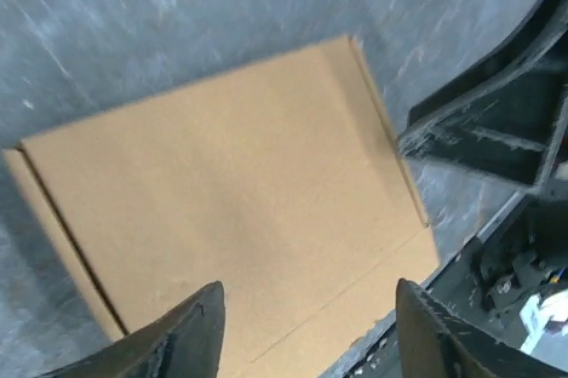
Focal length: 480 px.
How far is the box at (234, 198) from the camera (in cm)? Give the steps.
Actual size: about 16.0 cm
Edges: (172, 91), (331, 362)
Apparent size = sqrt((331 - 172)^2 + (362 - 91)^2) = 314 px
Distance from the camera = focal length * actual size / apparent size = 480 * 16.0 / 314 = 24.5 cm
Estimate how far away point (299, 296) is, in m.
0.251
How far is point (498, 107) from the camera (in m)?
0.242
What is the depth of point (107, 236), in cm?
19.6
